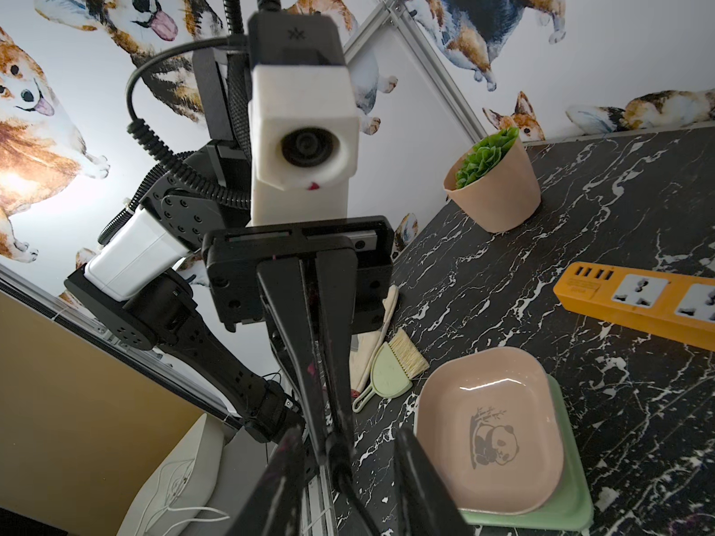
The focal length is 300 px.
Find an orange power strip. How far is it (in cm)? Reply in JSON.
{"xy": [637, 293], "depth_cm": 29.7}
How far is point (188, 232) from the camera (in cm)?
24.5
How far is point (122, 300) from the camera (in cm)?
35.7
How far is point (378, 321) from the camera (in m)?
0.180
